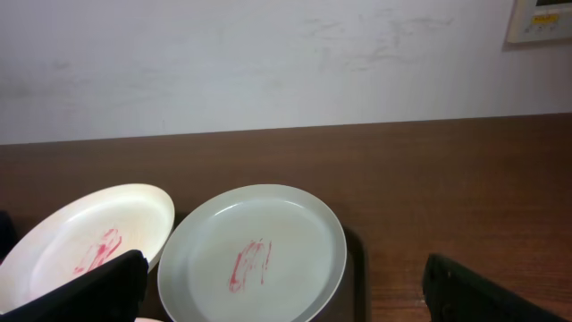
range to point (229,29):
21.4 inches
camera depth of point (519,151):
18.3 inches
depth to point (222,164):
20.6 inches
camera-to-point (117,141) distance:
26.4 inches
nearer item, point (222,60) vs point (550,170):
Point (550,170)
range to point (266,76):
23.0 inches
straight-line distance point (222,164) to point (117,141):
12.4 inches
